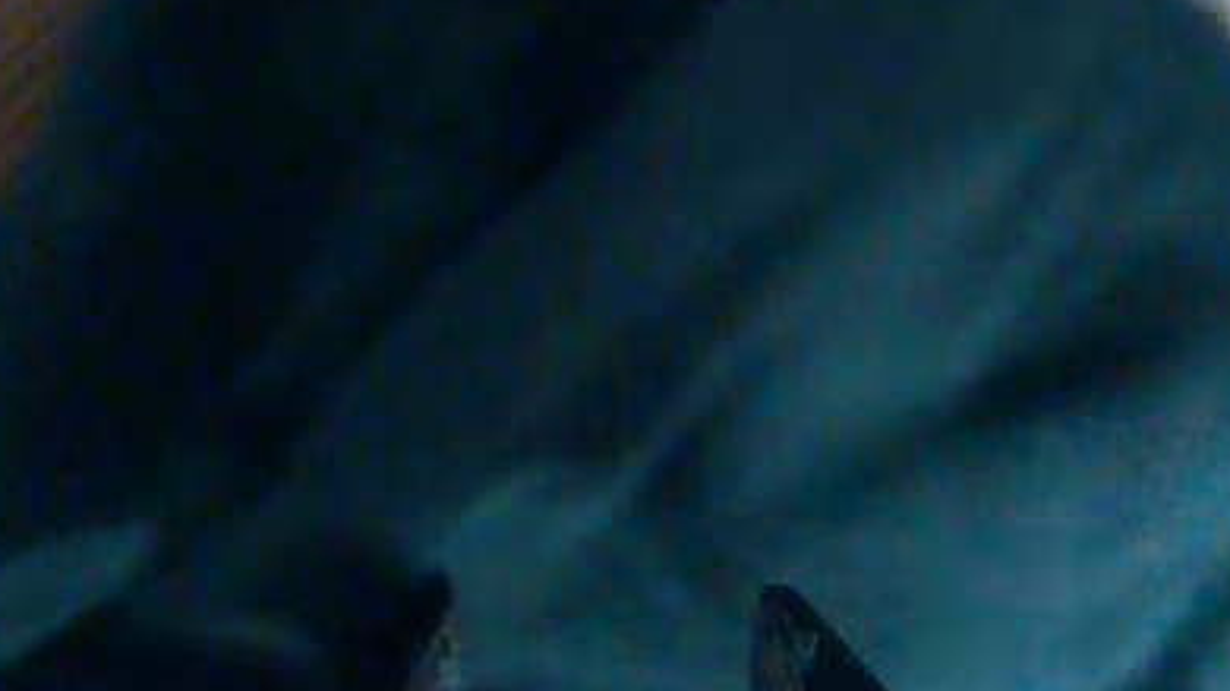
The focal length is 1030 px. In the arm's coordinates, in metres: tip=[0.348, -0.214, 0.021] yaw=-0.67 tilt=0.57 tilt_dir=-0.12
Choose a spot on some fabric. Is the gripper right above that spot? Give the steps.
Fabric: pixel (663, 225)
Going straight down, the gripper lands at: (490, 530)
Offset right in the picture ≈ 0.022 m
Offset up in the picture ≈ 0.035 m
Picture right, in the arm's axes = (cos(yaw), sin(yaw)) = (cos(-0.67), sin(-0.67)) = (0.784, -0.621)
Picture up, in the arm's axes = (-sin(yaw), cos(yaw)) = (0.621, 0.784)
Move = offset right × picture right + offset up × picture up = 0.022 × (0.784, -0.621) + 0.035 × (0.621, 0.784) = (0.039, 0.014) m
Goal = tip + move = (0.348, -0.214) + (0.039, 0.014) = (0.387, -0.200) m
Distance to move = √(0.039² + 0.014²) = 0.041 m
Lined up (within 0.02 m)? 0.041 ≥ 0.02, so no
